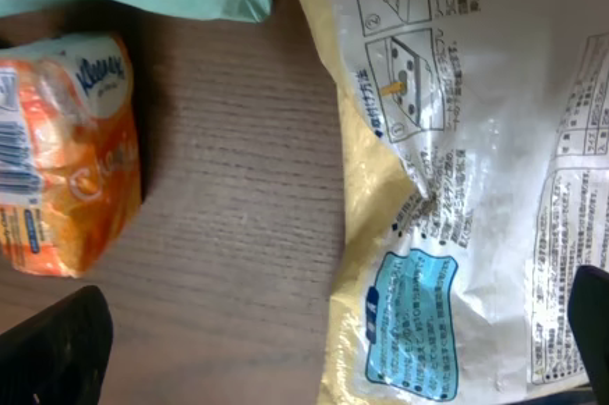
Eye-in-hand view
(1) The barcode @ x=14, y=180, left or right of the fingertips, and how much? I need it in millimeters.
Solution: left by 92 mm
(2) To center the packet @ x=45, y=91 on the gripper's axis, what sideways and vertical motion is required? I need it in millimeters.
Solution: left by 77 mm; up by 36 mm
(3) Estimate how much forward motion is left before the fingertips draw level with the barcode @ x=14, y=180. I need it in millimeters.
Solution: 44 mm
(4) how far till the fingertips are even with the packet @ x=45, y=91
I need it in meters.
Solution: 0.05 m
